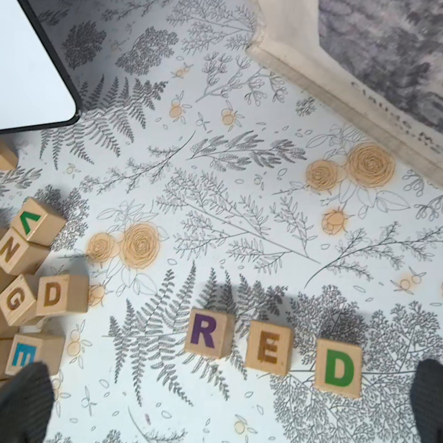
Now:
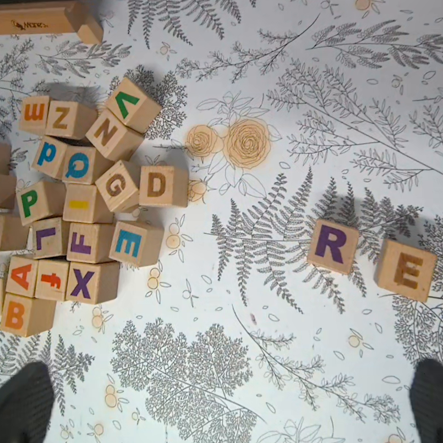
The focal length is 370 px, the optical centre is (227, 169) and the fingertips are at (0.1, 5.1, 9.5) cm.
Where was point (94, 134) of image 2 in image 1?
out of view
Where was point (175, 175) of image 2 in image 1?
[70, 283]
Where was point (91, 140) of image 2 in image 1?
out of view
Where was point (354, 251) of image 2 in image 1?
[231, 335]
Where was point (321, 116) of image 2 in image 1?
[201, 215]
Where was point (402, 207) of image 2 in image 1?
[271, 288]
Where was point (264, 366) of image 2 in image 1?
out of view
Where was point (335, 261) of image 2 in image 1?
[208, 347]
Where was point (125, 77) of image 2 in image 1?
[34, 196]
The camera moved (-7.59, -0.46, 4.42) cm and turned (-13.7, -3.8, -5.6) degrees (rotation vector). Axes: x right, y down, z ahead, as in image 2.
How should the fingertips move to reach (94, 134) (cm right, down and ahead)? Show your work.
Match in image 1: out of view, so can't triangulate
Depth ≈ 31.4 cm
Right of the camera ≈ -11.3 cm
Down from the camera ≈ -2.8 cm
Offset = (right, down, depth) - fingertips = (-11.3, -2.8, 31.4) - (0.1, 5.1, 9.5) = (-11.4, -7.9, 21.9) cm
Between the fingers? no
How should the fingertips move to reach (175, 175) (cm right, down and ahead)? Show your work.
Match in image 1: (70, 283)
Lens distortion: small
With the camera's turn undone = (70, 283) rotated by (13.7, 3.8, 5.6) degrees = (98, 176)
Parallax in x = 98 - 175 = -77 px
Pixels from centre = 98 - 227 = -129 px
Depth = (focal length * move right - pixels from centre * move ahead) / parallax = (370 * (-7.59) - (-129) * 4.42) / (-77) = (-2808.3 - (-570.18)) / (-77) = -2238.12 / (-77) = 29.1 cm
Right of the camera = (x - centre x) * depth / focal length = (175 - 227) * 29.1 / 370 = -4.1 cm
Down from the camera = (y - centre y) * depth / focal length = (175 - 169) * 29.1 / 370 = 0.5 cm
Offset = (right, down, depth) - fingertips = (-4.1, 0.5, 29.1) - (0.1, 5.1, 9.5) = (-4.2, -4.6, 19.6) cm
Between the fingers? no
